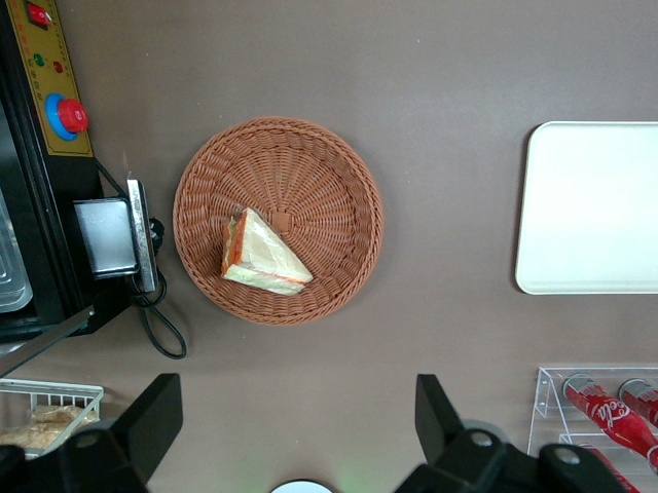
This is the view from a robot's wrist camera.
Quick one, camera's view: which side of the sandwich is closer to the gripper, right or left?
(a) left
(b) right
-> (b)
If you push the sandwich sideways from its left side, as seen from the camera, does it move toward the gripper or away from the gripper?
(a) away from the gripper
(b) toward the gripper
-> (b)
